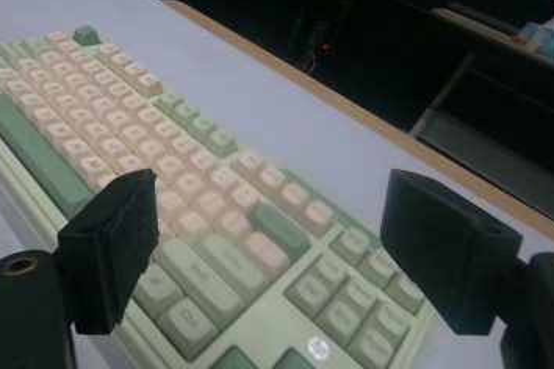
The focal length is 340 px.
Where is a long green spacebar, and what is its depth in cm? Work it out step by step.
Location: (68, 191)
Opposite edges: (20, 161), (44, 141)
Span in the image = √((44 - 20)² + (161 - 141)²) = 31 px
Real span ≈ 1.7 cm
Distance = focal length · real span / span in the image = 340 · 1.7 / 31 = 18.6 cm
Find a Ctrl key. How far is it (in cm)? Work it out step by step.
Location: (187, 327)
Opposite edges: (170, 308), (203, 346)
Span in the image = √((203 - 170)² + (346 - 308)²) = 50 px
Real span ≈ 2.1 cm
Distance = focal length · real span / span in the image = 340 · 2.1 / 50 = 14.3 cm
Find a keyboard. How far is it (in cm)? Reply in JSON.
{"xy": [274, 288], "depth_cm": 17.3}
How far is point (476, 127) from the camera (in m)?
1.391
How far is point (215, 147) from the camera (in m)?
0.234
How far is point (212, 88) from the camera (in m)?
0.369
